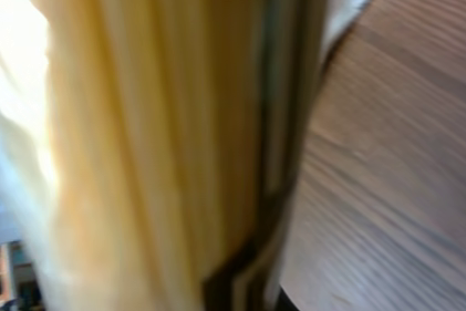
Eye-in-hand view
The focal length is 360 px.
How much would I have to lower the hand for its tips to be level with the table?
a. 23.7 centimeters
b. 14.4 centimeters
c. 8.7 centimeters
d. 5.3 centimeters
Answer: a
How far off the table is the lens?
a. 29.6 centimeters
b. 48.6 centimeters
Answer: a
